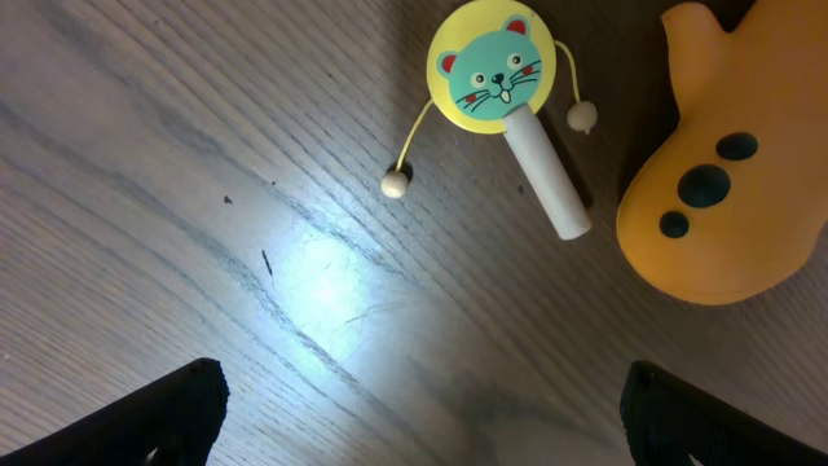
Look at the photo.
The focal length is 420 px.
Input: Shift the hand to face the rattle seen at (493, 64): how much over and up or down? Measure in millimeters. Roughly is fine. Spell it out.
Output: thirty-one millimetres right, fifty-nine millimetres up
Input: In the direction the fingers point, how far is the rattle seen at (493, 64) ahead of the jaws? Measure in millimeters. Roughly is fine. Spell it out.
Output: one hundred six millimetres
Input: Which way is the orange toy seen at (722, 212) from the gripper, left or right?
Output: right
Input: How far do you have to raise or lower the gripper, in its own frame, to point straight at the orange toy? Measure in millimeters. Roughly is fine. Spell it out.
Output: twenty-one millimetres up
